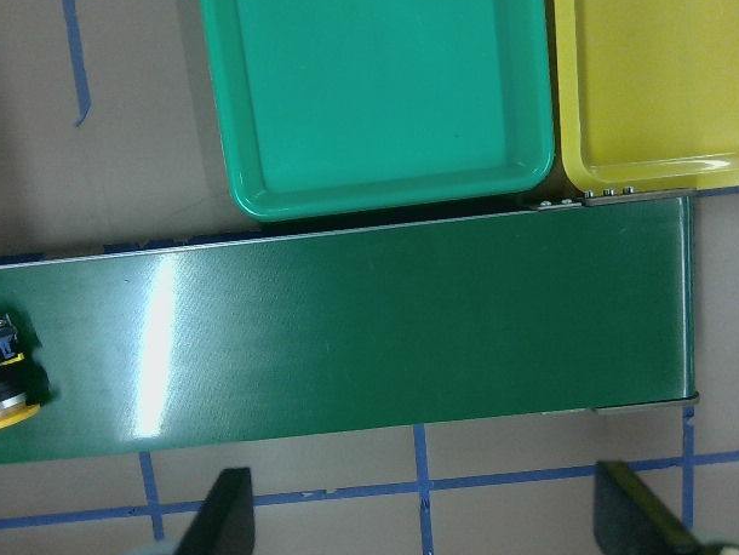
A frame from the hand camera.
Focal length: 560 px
So how far away from us is point (302, 513) in this picture? Answer in inches. Round it. Just the number.
20
How far from the camera would you say point (568, 16) is? Answer in inches. Round it. Just the number.
16
How far does point (45, 79) lie from the point of view of this shot? Answer in inches. Round it. Just the number.
18
Find the depth of point (480, 400). Answer in inches. Round it. Just the number.
16
Estimate the extra distance from the camera to point (355, 545) compared with point (218, 435). Answer in inches. Round it. Just the number.
3
